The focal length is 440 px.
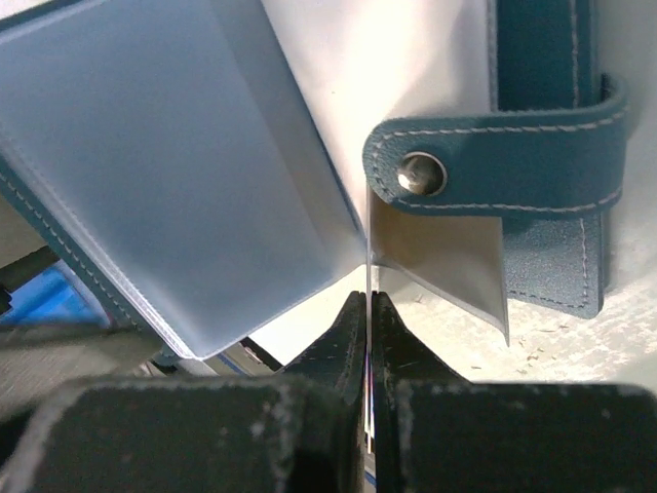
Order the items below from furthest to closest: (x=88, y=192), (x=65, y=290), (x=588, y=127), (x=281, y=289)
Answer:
(x=65, y=290) → (x=281, y=289) → (x=88, y=192) → (x=588, y=127)

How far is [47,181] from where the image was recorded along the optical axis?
0.11 meters

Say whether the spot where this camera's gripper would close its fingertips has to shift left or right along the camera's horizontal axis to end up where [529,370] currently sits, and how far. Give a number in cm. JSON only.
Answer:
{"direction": "right", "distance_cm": 5.4}

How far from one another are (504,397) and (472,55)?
77 mm

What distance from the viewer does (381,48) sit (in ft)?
0.33

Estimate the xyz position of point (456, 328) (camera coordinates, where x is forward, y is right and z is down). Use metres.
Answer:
(0.155, 0.046, 0.029)

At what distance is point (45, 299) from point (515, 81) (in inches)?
26.09

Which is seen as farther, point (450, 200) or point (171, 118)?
point (171, 118)

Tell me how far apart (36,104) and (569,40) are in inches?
4.29

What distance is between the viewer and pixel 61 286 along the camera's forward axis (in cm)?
62.0

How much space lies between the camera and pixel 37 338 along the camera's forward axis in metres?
0.12

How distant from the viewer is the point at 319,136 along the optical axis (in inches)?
5.28

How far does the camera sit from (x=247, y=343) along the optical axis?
12.75 inches

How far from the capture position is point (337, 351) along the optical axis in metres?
0.09

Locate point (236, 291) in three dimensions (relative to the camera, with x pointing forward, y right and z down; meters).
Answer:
(0.139, -0.028, 0.014)

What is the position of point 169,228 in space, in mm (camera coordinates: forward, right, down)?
(124, -42, -5)

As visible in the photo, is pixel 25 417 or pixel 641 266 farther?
pixel 25 417

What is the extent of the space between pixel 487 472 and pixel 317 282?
124 mm

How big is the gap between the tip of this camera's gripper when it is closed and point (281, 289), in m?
0.03

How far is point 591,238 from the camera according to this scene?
9.0cm

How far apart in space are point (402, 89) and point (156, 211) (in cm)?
7.1

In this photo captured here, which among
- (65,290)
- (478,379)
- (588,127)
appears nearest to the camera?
(588,127)

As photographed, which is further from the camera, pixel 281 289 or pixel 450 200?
pixel 281 289

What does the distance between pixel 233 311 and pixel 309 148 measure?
0.06 m

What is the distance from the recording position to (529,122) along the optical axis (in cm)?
7.2

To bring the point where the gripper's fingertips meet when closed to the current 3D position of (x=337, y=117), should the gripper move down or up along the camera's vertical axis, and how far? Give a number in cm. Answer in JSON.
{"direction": "up", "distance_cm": 5.4}

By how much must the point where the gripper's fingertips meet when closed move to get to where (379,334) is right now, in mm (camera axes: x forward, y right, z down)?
(-47, -3, 2)
